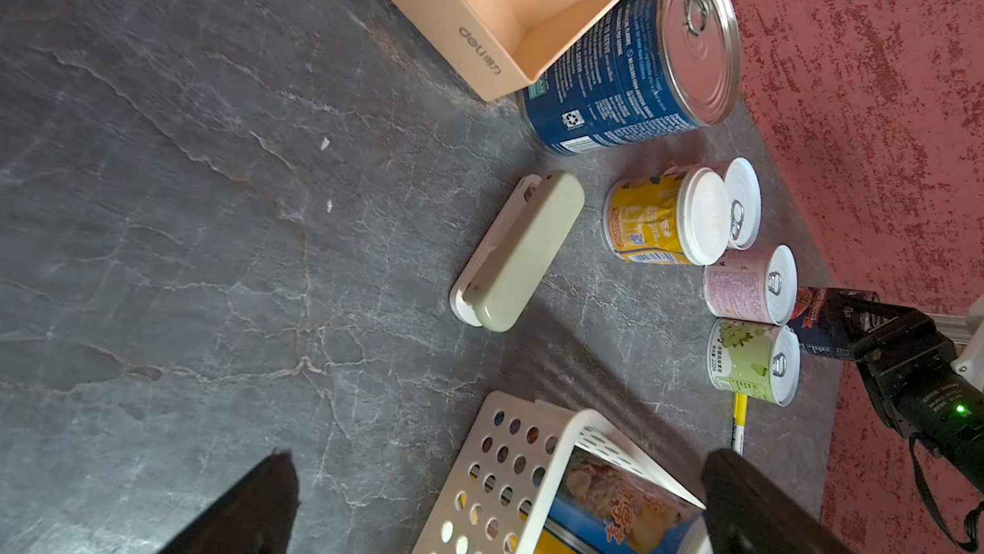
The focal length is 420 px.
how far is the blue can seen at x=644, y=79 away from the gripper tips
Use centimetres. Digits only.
19.3

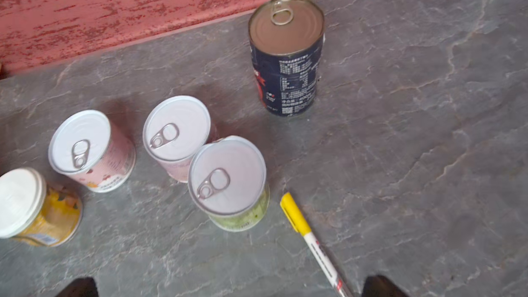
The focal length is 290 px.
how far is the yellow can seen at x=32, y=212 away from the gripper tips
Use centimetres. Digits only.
26.7

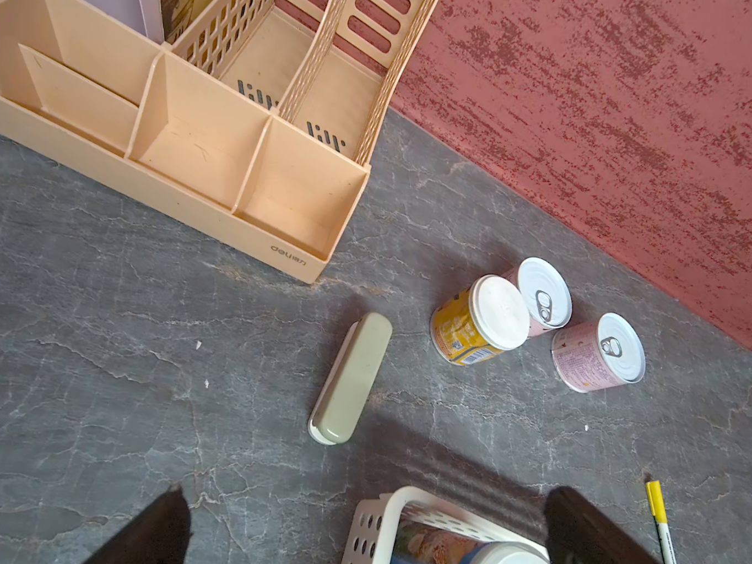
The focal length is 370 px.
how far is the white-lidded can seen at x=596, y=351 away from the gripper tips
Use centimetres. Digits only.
39.6

